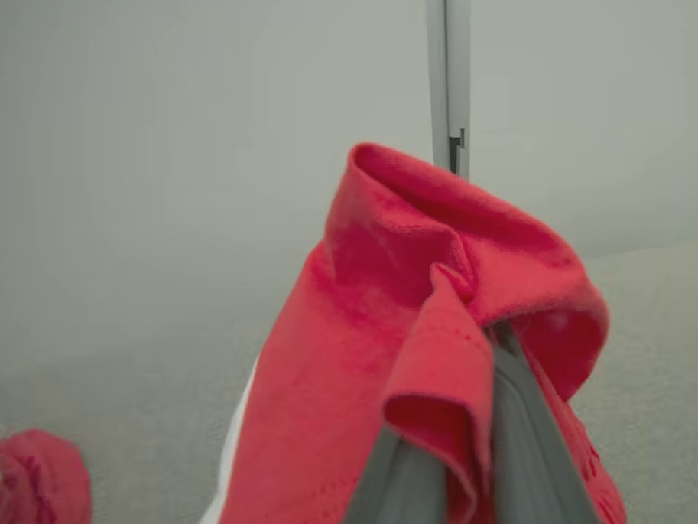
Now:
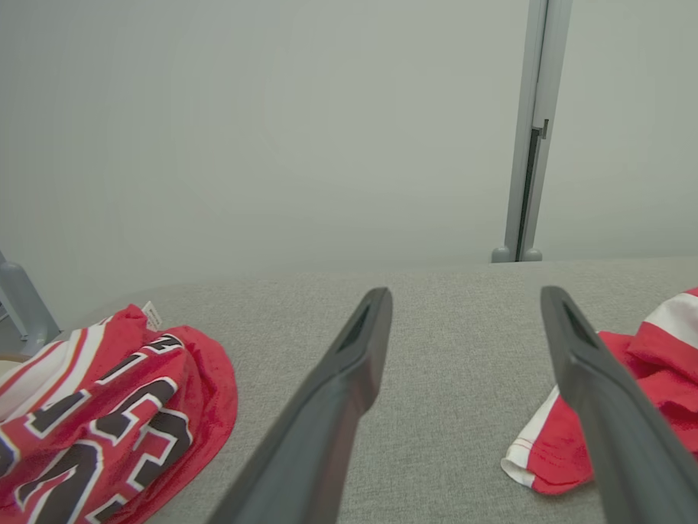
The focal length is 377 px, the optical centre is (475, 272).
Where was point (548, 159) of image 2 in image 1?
[470, 168]
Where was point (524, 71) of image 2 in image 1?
[432, 79]
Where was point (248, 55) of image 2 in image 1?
[112, 86]
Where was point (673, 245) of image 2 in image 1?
[608, 240]
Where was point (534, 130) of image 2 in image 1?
[452, 140]
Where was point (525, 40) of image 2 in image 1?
[428, 46]
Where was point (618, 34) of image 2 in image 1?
[524, 34]
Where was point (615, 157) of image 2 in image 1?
[538, 159]
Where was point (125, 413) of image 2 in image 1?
out of view
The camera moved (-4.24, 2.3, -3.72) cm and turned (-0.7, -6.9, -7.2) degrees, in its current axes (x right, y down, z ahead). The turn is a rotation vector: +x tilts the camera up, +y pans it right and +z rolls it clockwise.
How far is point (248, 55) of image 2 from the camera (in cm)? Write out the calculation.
Same point in image 1: (112, 86)
Lens distortion: too large to triangulate
Depth by eye ≈ 57.0 cm
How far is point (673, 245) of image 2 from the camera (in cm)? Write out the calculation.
Same point in image 1: (608, 240)
Lens distortion: small
Without the rotation = (608, 240) rotated by (0.7, 6.9, 7.2) degrees = (665, 254)
Disparity in y = 254 - 245 = 9 px, too small to triangulate
Depth by eye ≈ 85.5 cm
